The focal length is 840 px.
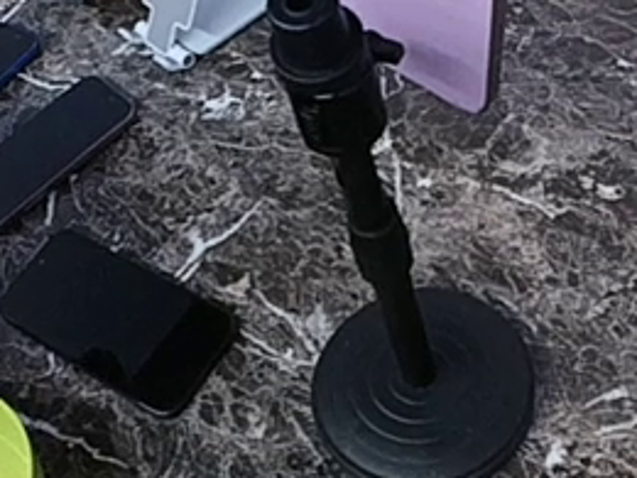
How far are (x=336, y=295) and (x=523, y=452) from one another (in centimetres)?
13.5

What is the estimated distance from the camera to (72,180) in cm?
55.5

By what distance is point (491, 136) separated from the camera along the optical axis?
1.669 feet

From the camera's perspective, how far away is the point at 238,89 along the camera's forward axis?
22.61 inches

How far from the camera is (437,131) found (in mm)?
518

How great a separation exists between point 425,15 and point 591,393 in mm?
226

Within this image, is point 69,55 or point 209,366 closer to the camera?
point 209,366

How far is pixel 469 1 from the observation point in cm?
24.2

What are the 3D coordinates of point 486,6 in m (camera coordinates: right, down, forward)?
(0.050, -0.069, 0.239)

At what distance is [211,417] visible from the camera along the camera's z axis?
431 mm

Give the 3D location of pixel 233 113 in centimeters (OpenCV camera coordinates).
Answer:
(-5.7, -8.4, 56.1)

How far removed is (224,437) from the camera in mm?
423

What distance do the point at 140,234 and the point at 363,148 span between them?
28.6 centimetres

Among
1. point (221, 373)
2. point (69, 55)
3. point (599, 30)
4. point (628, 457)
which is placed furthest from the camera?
point (69, 55)

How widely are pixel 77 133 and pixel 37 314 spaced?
146 mm

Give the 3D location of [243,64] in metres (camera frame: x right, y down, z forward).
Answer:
(-0.053, -0.124, 0.589)

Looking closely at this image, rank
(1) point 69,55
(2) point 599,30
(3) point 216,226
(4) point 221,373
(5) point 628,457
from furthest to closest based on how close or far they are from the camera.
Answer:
(1) point 69,55 > (2) point 599,30 > (3) point 216,226 > (4) point 221,373 > (5) point 628,457

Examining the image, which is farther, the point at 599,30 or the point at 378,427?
the point at 599,30

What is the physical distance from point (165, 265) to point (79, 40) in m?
0.254

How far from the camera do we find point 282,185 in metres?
0.516

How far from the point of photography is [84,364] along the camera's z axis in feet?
1.507

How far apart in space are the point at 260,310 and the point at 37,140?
0.744 ft

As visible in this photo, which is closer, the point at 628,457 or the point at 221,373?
the point at 628,457
